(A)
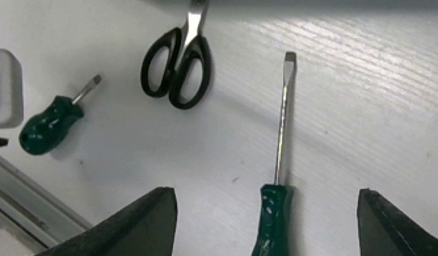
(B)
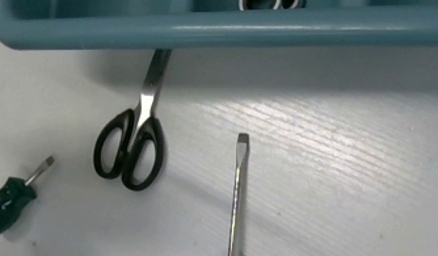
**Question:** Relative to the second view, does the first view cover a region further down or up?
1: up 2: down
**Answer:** 2

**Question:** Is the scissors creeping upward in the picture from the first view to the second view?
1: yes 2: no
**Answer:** 2

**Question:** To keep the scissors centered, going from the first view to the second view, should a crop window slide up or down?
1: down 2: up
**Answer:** 1

